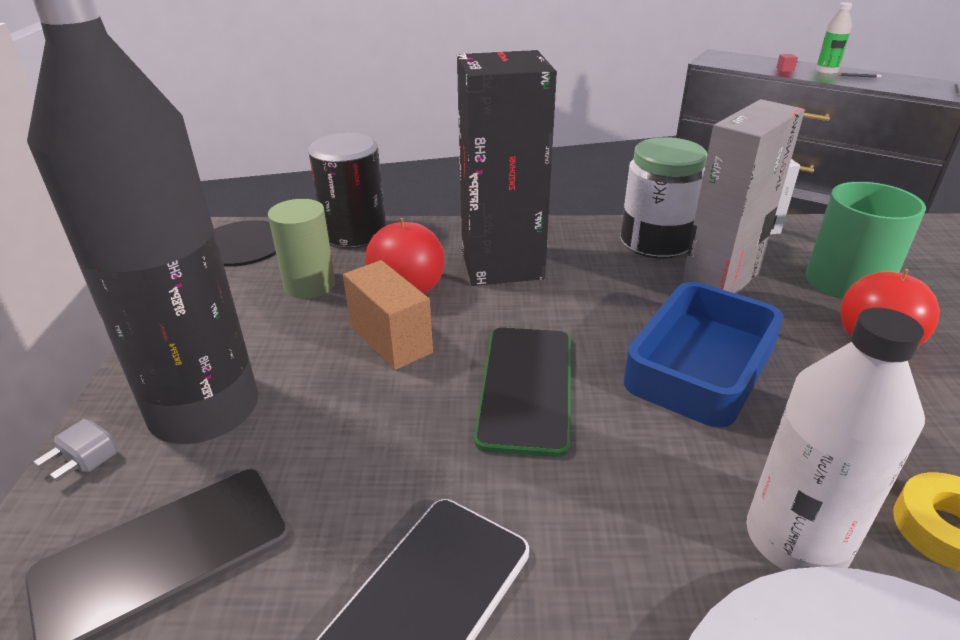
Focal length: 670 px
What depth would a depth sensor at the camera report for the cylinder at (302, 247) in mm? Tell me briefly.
Its depth is about 639 mm.
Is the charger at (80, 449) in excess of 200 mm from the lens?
Yep.
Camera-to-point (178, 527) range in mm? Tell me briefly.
It's about 440 mm away.
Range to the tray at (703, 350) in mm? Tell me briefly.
Maybe 595 mm.
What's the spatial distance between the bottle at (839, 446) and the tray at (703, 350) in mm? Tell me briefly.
About 244 mm.
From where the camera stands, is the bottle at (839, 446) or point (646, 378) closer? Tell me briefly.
The bottle at (839, 446), it seems.
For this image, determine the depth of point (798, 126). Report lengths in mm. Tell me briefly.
It's 607 mm away.
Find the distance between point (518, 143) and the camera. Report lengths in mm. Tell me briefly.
Looks like 606 mm.
